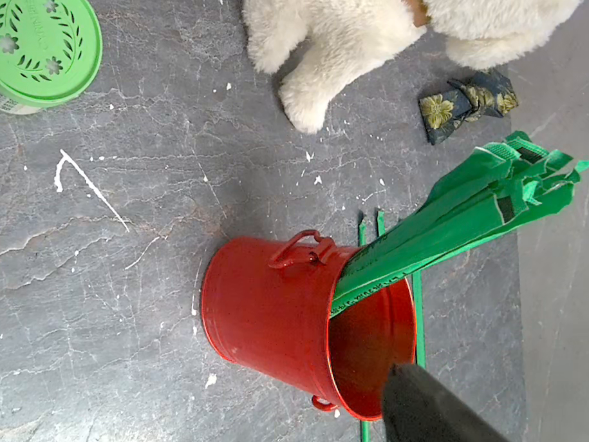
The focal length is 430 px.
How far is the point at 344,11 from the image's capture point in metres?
0.328

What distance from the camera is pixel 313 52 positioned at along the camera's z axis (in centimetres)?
36.1

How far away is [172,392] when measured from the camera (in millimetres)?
312

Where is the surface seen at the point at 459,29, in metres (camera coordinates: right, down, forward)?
(0.112, -0.128, 0.330)

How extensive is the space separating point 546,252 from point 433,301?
0.357m

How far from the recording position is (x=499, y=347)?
74.3 centimetres

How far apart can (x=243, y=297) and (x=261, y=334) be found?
25 mm

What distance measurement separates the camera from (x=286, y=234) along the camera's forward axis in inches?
15.77

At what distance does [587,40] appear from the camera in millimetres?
830

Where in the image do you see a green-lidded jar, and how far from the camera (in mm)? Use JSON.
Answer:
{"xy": [35, 41], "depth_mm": 184}

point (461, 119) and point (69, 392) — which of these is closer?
point (69, 392)

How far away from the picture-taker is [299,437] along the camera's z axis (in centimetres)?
41.2

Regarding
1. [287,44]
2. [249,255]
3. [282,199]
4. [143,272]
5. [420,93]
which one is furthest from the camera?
[420,93]

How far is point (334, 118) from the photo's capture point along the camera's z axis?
1.497 ft

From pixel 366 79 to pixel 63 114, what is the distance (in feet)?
1.158

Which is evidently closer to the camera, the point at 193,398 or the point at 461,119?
the point at 193,398

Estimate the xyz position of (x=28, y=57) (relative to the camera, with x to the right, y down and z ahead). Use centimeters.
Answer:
(-13.0, -7.4, 18.2)

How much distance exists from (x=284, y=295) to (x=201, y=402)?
11.5 centimetres
